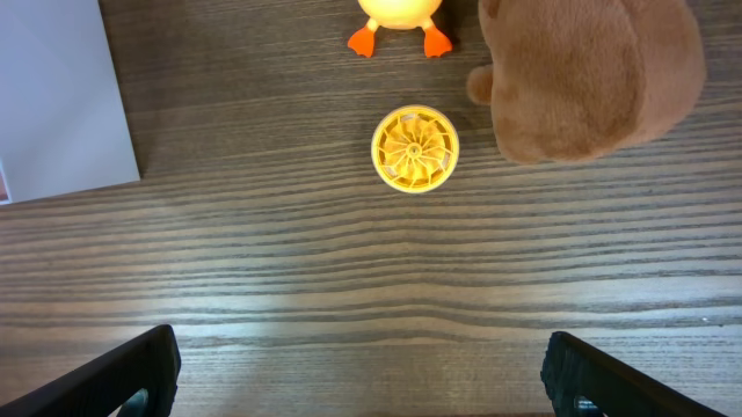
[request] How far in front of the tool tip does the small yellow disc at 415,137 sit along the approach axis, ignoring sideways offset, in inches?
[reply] 5.7 in
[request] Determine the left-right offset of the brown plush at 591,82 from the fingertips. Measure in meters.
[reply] 0.093 m right
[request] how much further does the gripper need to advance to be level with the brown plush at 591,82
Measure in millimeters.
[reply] 92 mm
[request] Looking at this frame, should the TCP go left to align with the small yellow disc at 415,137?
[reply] No
